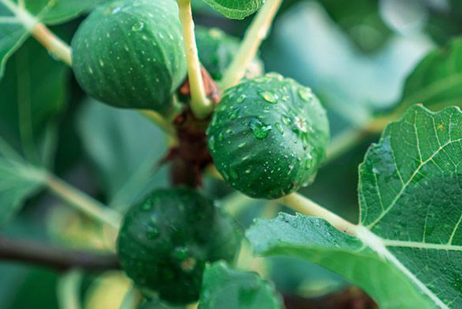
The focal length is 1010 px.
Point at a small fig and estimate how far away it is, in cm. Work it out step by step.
Position in the image: (176, 242)
Edge pixels: (122, 267), (229, 217)
Span in the image = √((229 − 122)² + (267 − 217)²) = 118 px
Real span ≈ 4.1 cm
Depth = focal length × real span / span in the image = 1010 × 4.1 / 118 = 35.1 cm
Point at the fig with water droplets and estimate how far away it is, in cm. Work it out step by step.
Position in the image: (268, 136)
Edge pixels: (248, 194), (289, 79)
Span in the image = √((289 − 248)² + (194 − 79)²) = 122 px
Real span ≈ 3.9 cm
Depth = focal length × real span / span in the image = 1010 × 3.9 / 122 = 32.3 cm
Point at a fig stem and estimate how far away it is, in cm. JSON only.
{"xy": [193, 60], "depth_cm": 32.3}
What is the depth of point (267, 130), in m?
0.320
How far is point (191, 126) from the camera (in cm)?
35.4
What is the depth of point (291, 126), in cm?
32.4
